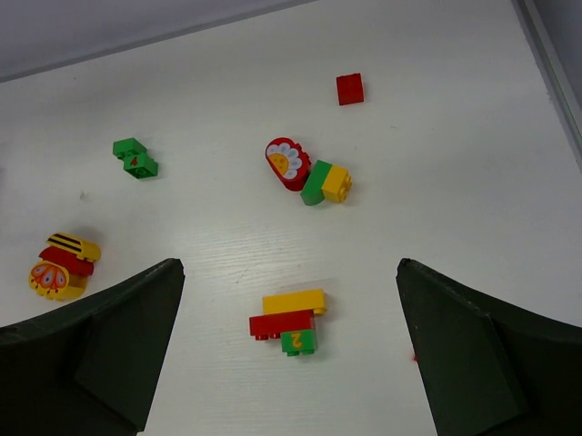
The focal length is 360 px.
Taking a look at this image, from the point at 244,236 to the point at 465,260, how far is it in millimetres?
246

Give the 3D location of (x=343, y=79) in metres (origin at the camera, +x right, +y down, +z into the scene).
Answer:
(0.070, -0.173, 0.452)

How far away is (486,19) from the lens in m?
0.46

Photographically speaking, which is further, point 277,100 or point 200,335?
point 277,100

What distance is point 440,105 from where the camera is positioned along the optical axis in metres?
0.43

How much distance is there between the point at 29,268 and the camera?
0.49 metres

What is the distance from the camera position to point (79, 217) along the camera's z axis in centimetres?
49.8

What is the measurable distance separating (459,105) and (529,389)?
16.89 inches

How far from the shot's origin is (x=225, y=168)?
47.1 cm

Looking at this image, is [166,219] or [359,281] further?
[166,219]

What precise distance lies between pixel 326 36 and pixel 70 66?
44.0 cm

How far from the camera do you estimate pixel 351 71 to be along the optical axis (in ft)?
1.57

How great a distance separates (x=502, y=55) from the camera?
43.6cm

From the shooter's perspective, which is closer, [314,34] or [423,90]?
[423,90]

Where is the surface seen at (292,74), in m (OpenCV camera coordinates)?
(0.006, -0.198, 0.497)

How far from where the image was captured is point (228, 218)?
1.464 ft

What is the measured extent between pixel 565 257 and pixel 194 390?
0.41 metres
